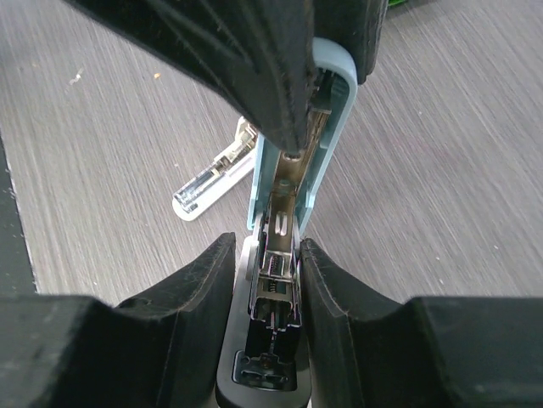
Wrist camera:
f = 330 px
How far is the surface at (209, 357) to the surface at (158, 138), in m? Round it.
0.31 m.
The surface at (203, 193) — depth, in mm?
333 mm.
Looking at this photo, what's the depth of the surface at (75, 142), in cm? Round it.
37 cm.
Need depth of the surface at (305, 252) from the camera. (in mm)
125 mm.
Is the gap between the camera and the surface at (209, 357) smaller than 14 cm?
Yep.
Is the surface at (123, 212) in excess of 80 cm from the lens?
Nope.
